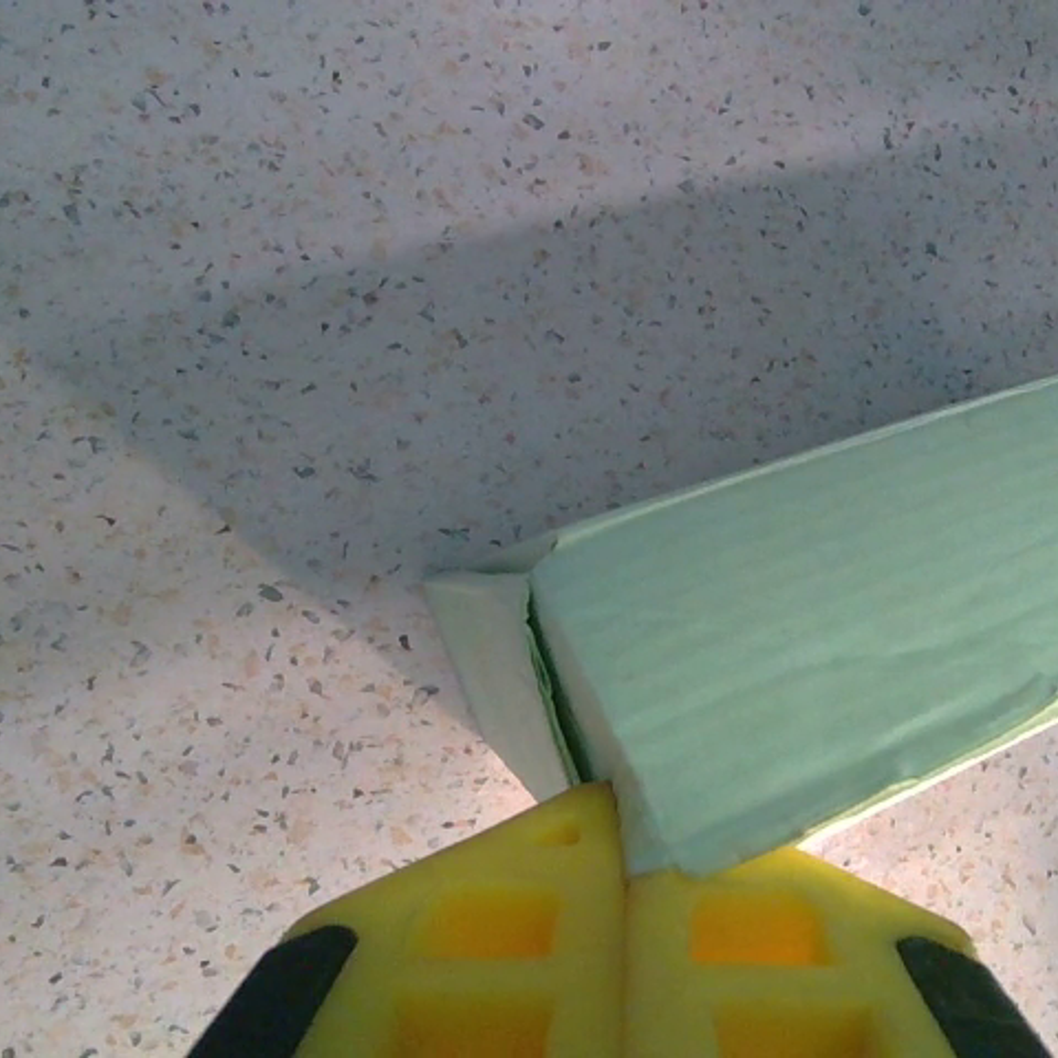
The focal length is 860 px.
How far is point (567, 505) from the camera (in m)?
0.198
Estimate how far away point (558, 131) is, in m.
0.204
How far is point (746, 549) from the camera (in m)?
0.094
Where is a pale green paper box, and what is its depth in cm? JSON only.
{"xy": [776, 649], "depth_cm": 8.8}
